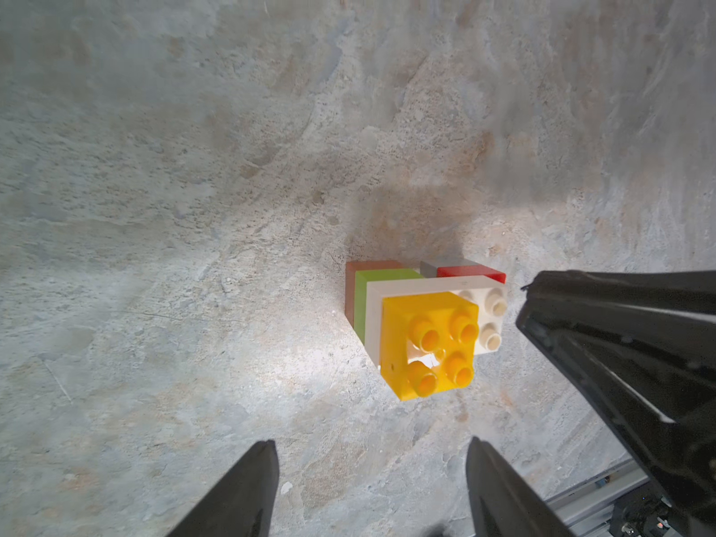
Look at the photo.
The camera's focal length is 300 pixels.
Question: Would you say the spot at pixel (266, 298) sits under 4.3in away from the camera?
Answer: no

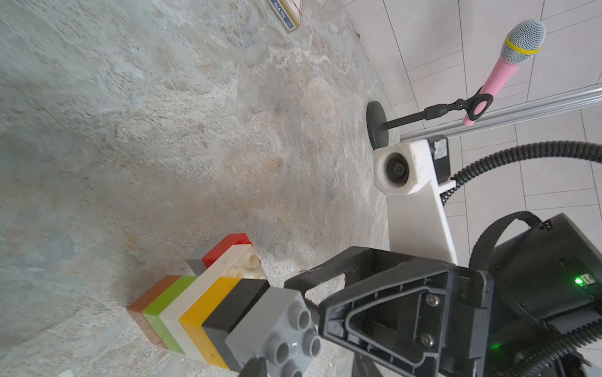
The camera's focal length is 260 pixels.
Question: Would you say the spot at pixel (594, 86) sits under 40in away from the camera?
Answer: yes

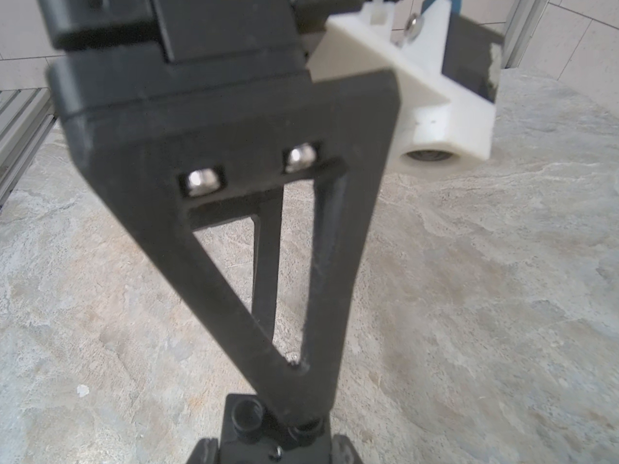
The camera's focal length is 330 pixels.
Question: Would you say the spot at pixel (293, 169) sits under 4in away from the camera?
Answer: yes

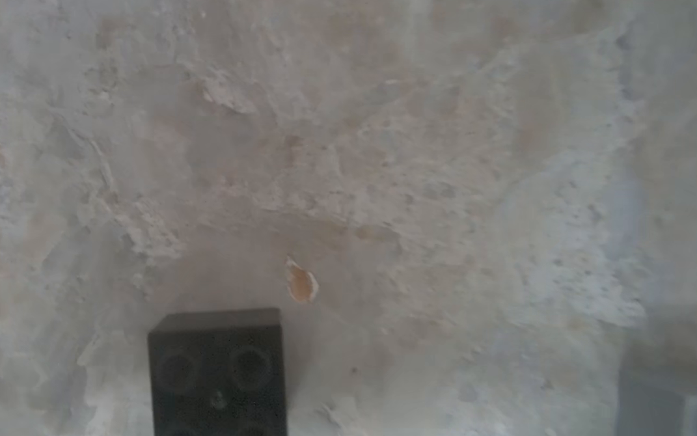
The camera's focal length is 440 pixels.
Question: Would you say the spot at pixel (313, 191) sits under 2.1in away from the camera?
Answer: no

